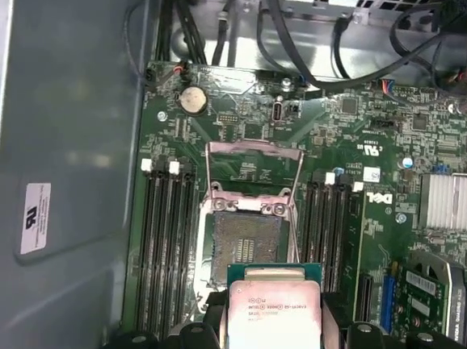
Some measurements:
the coin battery width, estimated: 2.3 cm
Euclidean the finned heatsink seen at [452, 201]–the coin battery seen at [192, 100]: 21.6 cm
the coin battery depth value: 24.7 cm
